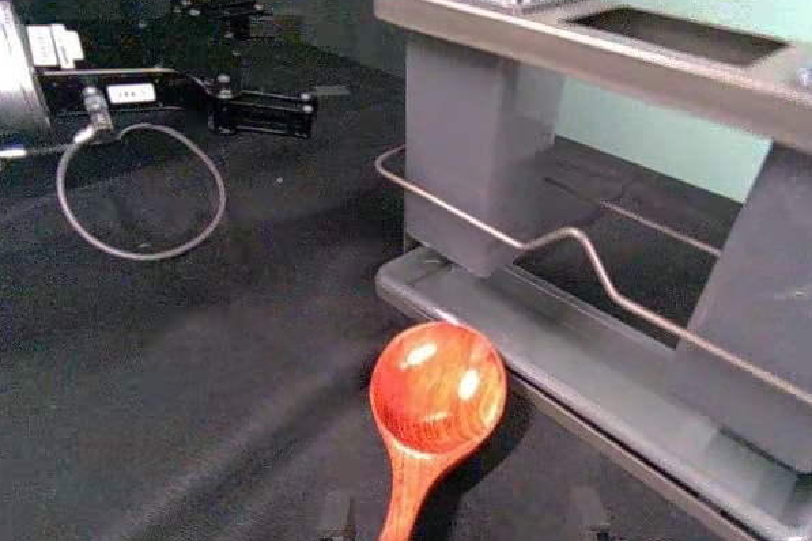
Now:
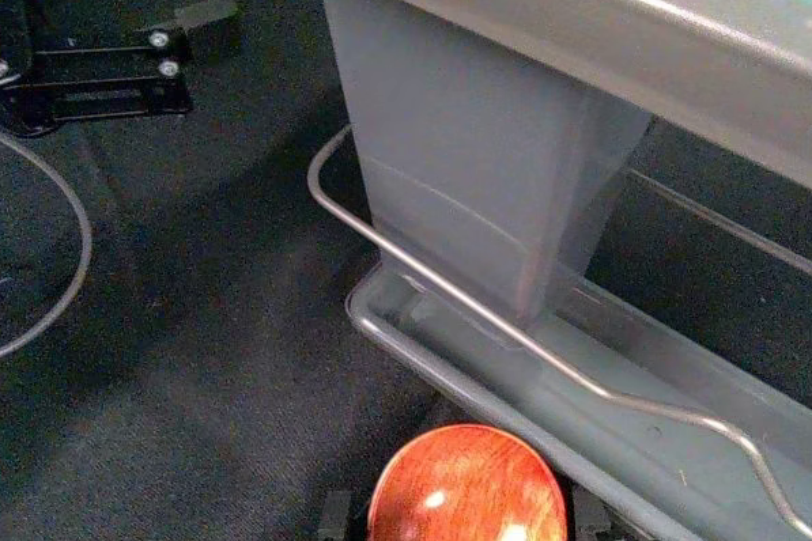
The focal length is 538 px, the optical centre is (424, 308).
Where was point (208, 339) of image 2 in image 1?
[278, 290]
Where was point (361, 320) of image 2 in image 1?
[383, 278]
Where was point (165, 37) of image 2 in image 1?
[308, 96]
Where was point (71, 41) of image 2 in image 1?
[261, 88]
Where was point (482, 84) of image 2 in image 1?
[468, 81]
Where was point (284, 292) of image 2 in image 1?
[334, 273]
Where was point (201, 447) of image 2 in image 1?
[261, 344]
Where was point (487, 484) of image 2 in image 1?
[455, 356]
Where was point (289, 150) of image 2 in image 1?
[349, 205]
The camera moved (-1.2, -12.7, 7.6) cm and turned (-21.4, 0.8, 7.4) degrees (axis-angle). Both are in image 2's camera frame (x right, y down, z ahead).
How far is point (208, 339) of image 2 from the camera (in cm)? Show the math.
In image 1: (278, 290)
Lens distortion: small
Without the rotation = (278, 290) rotated by (21.4, -0.8, -7.4) degrees = (243, 98)
Parallax in y = 98 - 339 = -241 px
Pixels from centre = 98 - 308 = -210 px
Depth = (focal length · move down - pixels from centre · move ahead) / parallax = (538 · (-12.7) - (-210) · 7.6) / (-241) = (-6832.6 - (-1596)) / (-241) = -5236.6 / (-241) = 21.7 cm
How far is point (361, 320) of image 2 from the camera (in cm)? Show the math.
In image 1: (383, 278)
Lens distortion: small
Without the rotation = (383, 278) rotated by (21.4, -0.8, -7.4) degrees = (353, 69)
Parallax in y = 69 - 320 = -251 px
Pixels from centre = 69 - 308 = -239 px
Depth = (focal length · move down - pixels from centre · move ahead) / parallax = (538 · (-12.7) - (-239) · 7.6) / (-251) = (-6832.6 - (-1816.4)) / (-251) = -5016.2 / (-251) = 20.0 cm
